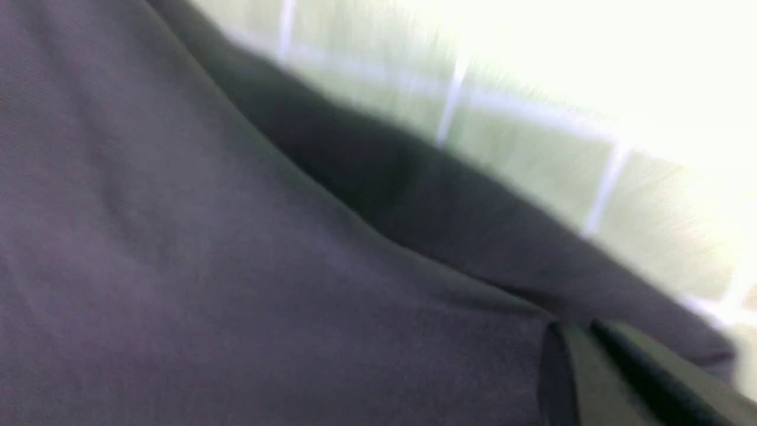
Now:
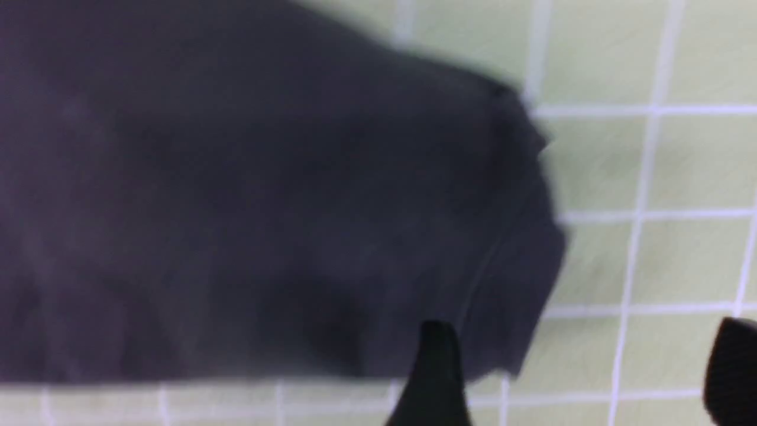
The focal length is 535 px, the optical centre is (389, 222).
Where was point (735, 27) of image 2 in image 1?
out of view
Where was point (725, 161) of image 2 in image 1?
out of view
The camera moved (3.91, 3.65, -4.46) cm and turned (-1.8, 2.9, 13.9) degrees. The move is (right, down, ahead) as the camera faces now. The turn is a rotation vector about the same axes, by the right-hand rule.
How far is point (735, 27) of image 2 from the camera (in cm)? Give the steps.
Same point in image 1: out of view, so can't triangulate
Estimated depth ~ 18.8 cm
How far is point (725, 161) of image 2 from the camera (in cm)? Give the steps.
Same point in image 1: out of view, so can't triangulate
Estimated depth ~ 20.2 cm
